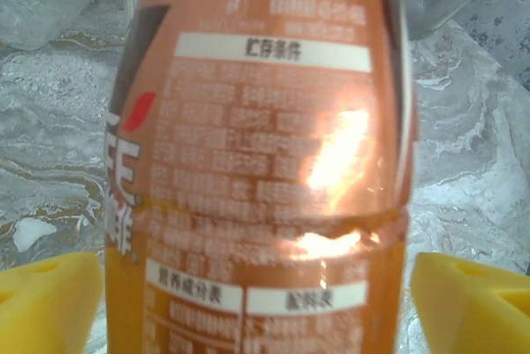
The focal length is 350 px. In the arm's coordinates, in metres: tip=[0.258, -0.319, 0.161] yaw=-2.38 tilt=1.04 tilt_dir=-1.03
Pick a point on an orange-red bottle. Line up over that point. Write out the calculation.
Orange-red bottle: pixel (261, 134)
Where the gripper would land: (172, 318)
Gap right in the picture: about -0.017 m, after correcting for the viewing angle (in raw pixels, the point is right of the landing spot)
Gap up in the picture: about 0.012 m
Picture right, in the arm's axes = (cos(yaw), sin(yaw)) = (cos(-2.38), sin(-2.38)) = (-0.724, -0.690)
Picture up, in the arm's axes = (-sin(yaw), cos(yaw)) = (0.690, -0.724)
Move = gap right * picture right + gap up * picture up = -0.017 * (-0.724, -0.690) + 0.012 * (0.690, -0.724) = (0.021, 0.003) m
Goal = tip + move = (0.258, -0.319) + (0.021, 0.003) = (0.279, -0.316) m
Length of the move = sqrt(0.021^2 + 0.003^2) = 0.021 m
Already lined up (within 0.02 m)? 0.021 >= 0.02, so no
